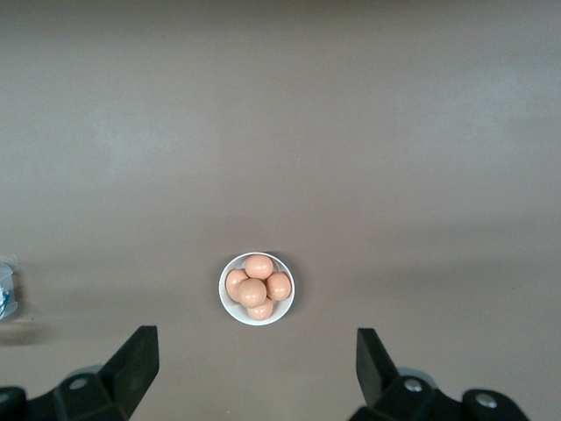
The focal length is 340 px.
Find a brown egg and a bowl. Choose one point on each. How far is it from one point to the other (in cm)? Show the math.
Brown egg: pixel (279, 287), depth ~ 52.2 cm
Bowl: pixel (237, 310), depth ~ 54.2 cm
Gap across the image ~ 8.0 cm
Depth gap = 54.2 - 52.2 = 2.0 cm
Straight-line distance = sqrt(gap across the image**2 + depth gap**2) = sqrt(8.0**2 + 2.0**2) = 8.2 cm
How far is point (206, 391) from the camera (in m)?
0.60
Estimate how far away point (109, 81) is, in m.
0.54
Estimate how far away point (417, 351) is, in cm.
58.1
